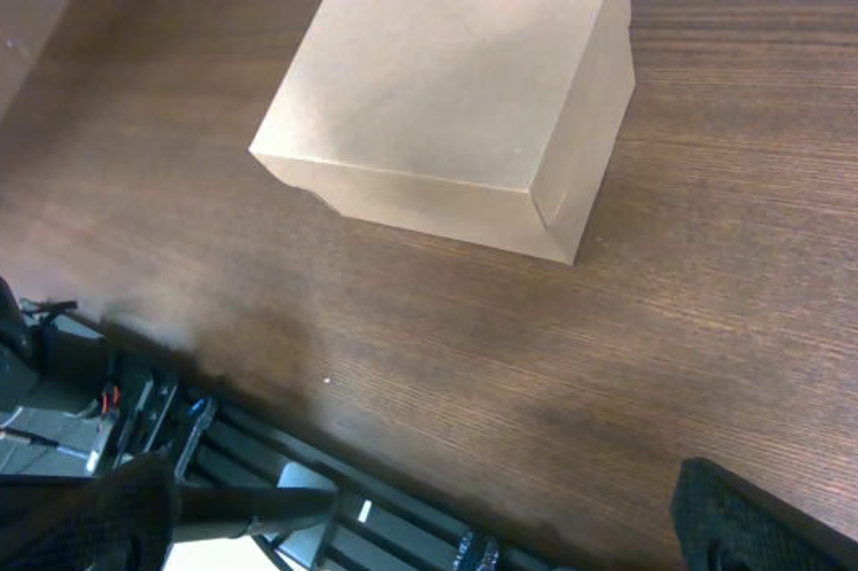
Query: Tell me if the box at (451, 103) is further right than the fingers.
[A] No
[B] Yes
Result: B
Query: Estimate the distance from the camera to the box at (451, 103).
[A] 27.0 centimeters
[B] 6.4 centimeters
[C] 3.1 centimeters
[D] 13.1 centimeters
Result: A
Query: I'm the arm. In my wrist camera, how far is the box at (451, 103) above or below where I'm pointing?
[A] up 4.6 centimeters
[B] down 4.6 centimeters
Result: A
